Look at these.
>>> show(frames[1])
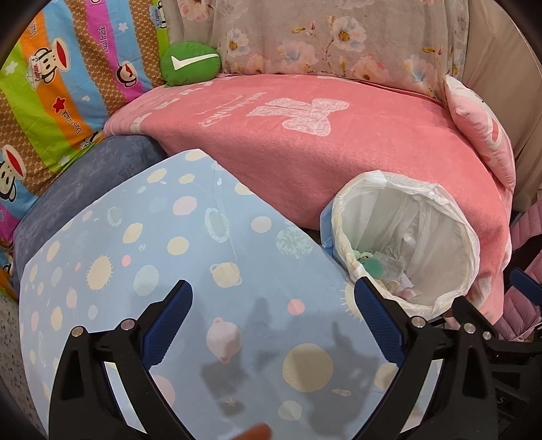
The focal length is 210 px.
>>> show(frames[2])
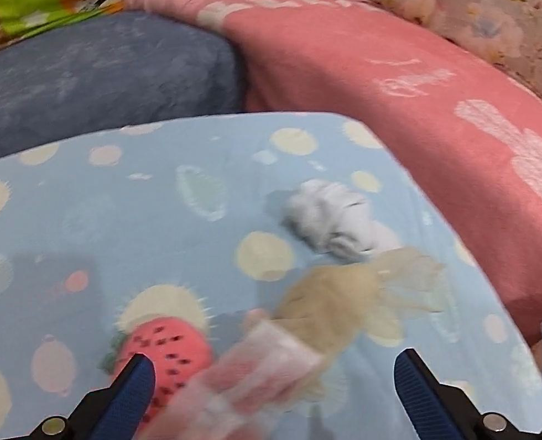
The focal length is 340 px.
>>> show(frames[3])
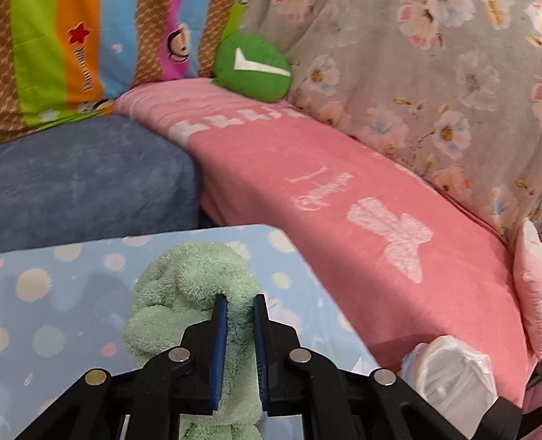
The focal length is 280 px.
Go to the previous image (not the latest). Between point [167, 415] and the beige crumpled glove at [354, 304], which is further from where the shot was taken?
the beige crumpled glove at [354, 304]

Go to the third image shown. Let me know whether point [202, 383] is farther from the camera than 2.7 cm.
yes

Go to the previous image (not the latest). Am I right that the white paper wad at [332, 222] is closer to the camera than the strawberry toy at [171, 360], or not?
no

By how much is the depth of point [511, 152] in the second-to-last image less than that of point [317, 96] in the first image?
17 cm

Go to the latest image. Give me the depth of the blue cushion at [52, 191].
about 43 cm

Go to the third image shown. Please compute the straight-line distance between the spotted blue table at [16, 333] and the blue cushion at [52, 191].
about 32 cm

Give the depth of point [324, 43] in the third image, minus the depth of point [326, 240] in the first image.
67 cm

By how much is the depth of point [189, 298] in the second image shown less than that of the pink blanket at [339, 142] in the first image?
14 cm

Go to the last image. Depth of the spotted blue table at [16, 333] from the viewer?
about 21 cm

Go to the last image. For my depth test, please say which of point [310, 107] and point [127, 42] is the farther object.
point [310, 107]

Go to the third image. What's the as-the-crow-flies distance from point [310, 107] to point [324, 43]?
about 30 cm

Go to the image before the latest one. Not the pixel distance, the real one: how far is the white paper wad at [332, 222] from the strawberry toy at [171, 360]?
about 15 cm

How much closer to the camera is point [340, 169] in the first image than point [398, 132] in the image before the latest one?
6 cm

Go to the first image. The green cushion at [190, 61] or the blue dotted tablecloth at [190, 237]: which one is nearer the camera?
the blue dotted tablecloth

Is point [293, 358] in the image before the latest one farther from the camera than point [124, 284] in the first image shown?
no

